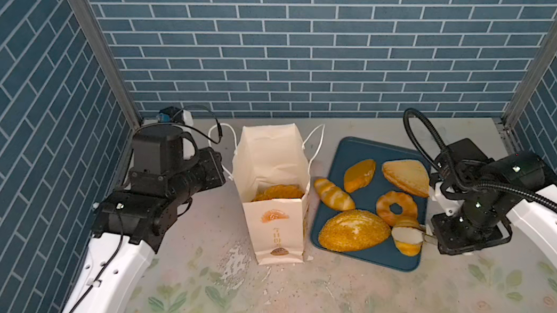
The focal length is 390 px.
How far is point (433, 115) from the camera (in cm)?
127.6
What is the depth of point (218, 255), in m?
0.951
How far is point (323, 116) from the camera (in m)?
1.265
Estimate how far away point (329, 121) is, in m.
1.246
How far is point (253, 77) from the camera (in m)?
1.168
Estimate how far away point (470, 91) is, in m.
1.201
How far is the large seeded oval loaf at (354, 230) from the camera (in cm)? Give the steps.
True size ~ 9.6 cm
Edges: (354, 210), (354, 251)
Apparent size = 251 - 210 = 41 px
Distance from the camera = focal length * true size / apparent size = 390 * 9.6 / 41 = 91.3 cm
